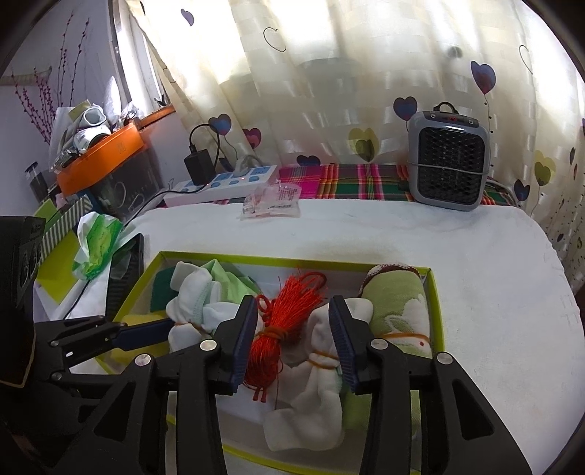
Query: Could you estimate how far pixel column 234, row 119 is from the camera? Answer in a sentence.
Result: It's 38.1 centimetres away.
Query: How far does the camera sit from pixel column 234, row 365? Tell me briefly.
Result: Depth: 7.1 centimetres.
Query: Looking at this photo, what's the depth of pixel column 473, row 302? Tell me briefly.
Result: 14.9 centimetres, roughly.
